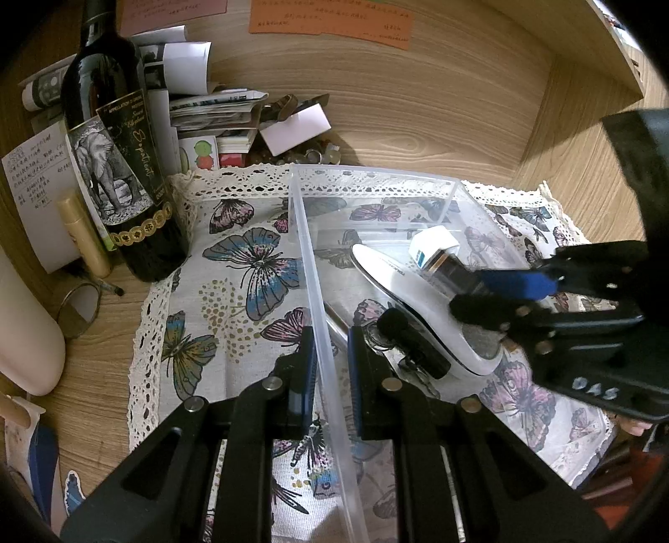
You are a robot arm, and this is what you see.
which farther the small black cylinder at pixel column 412, row 343 vs the butterfly cloth at pixel column 234, row 293 - the butterfly cloth
the small black cylinder at pixel column 412, row 343 breadth - 17 mm
range the small black cylinder at pixel column 412, row 343 to the butterfly cloth at pixel column 234, row 293 - 138 mm
